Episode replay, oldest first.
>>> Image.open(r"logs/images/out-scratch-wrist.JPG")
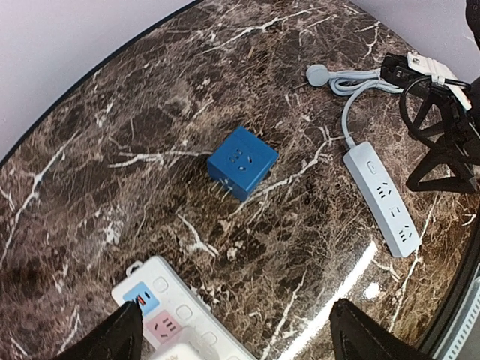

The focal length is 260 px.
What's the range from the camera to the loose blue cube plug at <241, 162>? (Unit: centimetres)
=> 28.3 cm
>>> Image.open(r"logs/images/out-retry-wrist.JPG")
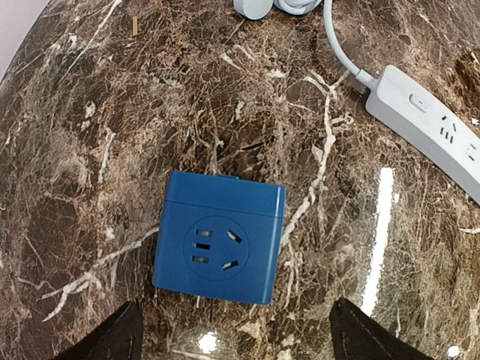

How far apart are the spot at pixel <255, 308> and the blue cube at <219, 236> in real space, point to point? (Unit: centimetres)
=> 8.2 cm
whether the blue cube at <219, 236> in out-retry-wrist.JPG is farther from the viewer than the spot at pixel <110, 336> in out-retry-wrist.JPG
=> yep
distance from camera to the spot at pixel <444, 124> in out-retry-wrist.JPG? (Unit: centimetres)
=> 16.2 cm
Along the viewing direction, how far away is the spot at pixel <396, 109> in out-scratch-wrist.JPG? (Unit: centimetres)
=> 39.3 cm
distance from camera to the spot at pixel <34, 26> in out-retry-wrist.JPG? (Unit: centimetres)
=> 22.8 cm
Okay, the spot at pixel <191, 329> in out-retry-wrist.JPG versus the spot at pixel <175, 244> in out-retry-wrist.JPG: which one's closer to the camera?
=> the spot at pixel <175, 244> in out-retry-wrist.JPG
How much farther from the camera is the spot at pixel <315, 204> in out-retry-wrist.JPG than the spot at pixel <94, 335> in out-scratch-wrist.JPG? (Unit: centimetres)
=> 11.7 cm
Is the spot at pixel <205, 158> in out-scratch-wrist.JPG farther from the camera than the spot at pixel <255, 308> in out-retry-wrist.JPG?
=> yep
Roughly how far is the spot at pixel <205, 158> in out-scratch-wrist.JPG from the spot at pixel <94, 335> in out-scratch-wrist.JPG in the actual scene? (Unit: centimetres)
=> 29.4 cm
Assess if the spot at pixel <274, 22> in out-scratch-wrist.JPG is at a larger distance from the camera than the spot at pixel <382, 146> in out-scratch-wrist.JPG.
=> yep
